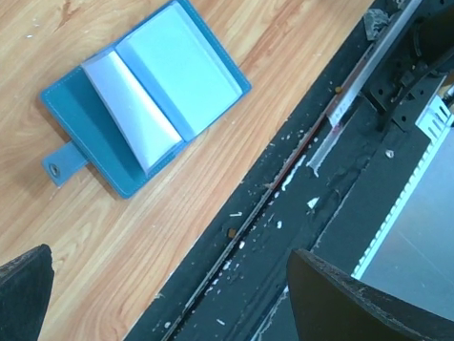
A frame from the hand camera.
lens-to-card holder located at (134, 103) distance:
33.0 cm
estimated width of the card holder located at (134, 103):
10.0 cm
